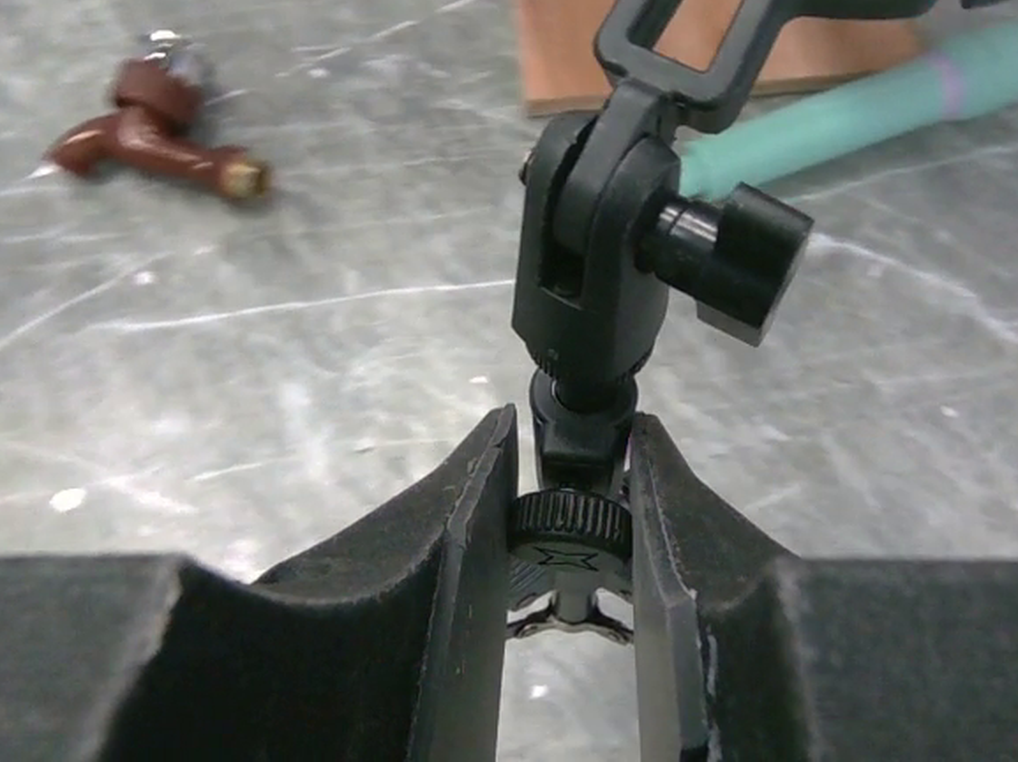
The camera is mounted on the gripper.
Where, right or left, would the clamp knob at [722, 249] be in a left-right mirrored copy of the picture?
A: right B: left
B
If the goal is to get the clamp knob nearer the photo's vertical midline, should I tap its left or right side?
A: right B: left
A
